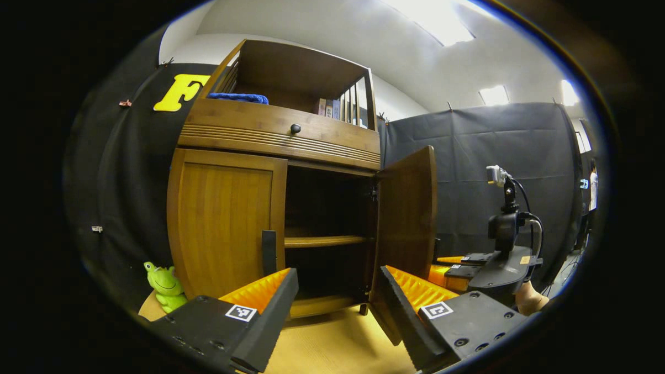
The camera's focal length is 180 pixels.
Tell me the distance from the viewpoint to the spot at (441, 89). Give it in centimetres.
about 199.1 centimetres

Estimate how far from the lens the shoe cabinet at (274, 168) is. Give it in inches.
about 15.5 inches

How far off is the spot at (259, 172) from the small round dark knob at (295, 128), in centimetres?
about 15.1 centimetres

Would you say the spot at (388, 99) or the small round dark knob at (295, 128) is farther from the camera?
the spot at (388, 99)

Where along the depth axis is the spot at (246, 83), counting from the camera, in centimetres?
about 71.2 centimetres

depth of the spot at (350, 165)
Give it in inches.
about 19.3 inches

